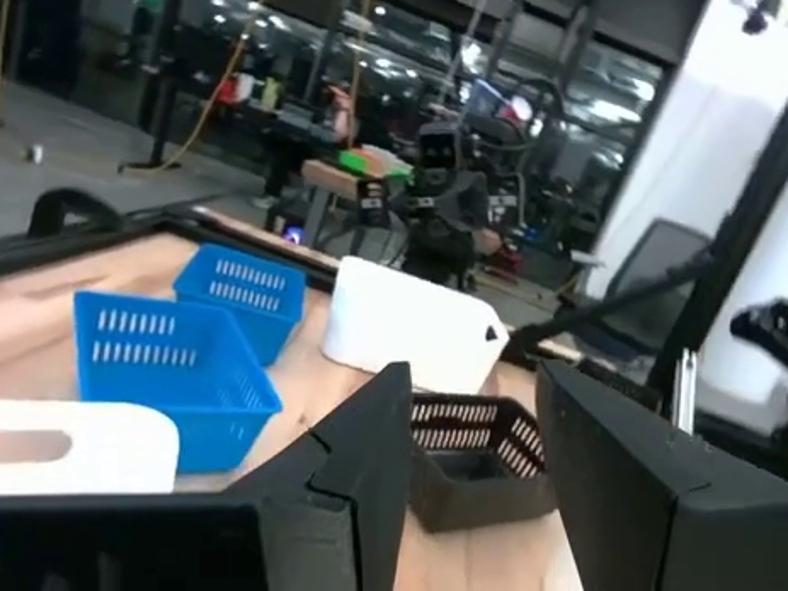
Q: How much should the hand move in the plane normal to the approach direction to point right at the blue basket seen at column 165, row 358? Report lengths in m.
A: 0.219 metres left, then 0.149 metres down.
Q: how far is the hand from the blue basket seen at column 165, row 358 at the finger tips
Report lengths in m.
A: 0.402 metres.
